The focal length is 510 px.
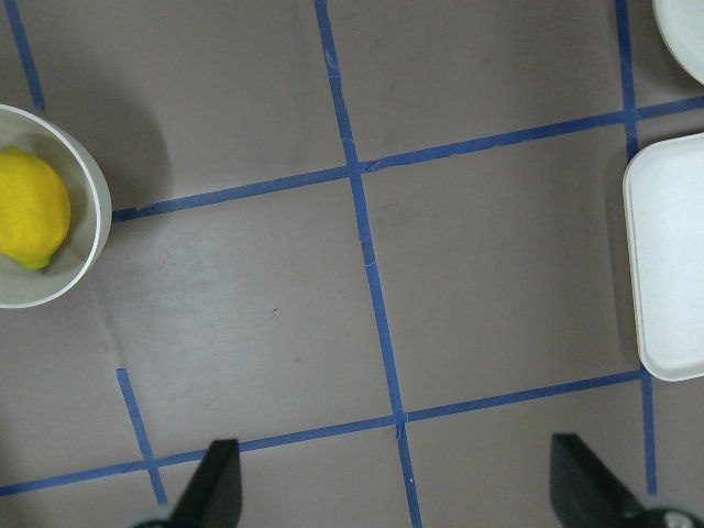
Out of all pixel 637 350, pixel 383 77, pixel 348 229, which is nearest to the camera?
pixel 383 77

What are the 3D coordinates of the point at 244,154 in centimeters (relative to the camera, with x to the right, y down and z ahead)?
(-9.3, -9.3, 43.5)

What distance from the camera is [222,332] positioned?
471 mm

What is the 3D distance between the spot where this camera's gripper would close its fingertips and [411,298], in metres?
0.310

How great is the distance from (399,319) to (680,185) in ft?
0.889

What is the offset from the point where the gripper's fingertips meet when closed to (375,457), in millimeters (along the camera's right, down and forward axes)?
(9, 132, 342)

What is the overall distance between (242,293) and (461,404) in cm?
23.2

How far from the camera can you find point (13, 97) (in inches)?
16.63

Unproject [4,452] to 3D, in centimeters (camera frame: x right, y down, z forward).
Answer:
(-34.2, 18.5, 49.6)

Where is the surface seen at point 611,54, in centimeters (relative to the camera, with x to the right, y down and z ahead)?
(21.2, -17.3, 42.0)

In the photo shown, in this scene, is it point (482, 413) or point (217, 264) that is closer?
point (217, 264)

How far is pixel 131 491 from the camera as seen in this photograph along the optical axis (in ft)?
1.664

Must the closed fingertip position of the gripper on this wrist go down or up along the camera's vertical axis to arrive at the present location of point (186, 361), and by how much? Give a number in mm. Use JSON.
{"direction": "down", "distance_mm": 33}

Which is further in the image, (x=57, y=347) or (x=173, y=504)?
(x=173, y=504)

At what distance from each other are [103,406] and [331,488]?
0.769ft

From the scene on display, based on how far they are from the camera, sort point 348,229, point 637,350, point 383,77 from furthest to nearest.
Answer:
point 637,350 → point 348,229 → point 383,77

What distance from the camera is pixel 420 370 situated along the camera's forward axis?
482mm

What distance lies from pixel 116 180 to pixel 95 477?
295 millimetres

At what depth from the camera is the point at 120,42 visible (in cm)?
41.3

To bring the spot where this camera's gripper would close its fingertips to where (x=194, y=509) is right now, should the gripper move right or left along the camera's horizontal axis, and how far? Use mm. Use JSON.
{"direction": "left", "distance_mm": 47}

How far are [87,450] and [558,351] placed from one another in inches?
18.20

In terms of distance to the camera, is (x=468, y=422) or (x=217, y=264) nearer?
(x=217, y=264)

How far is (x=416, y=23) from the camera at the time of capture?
0.412 m

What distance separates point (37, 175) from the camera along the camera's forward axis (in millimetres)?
393

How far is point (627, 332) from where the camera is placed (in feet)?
1.565

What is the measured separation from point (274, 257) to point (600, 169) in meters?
0.294

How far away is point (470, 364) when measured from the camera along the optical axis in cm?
48.2
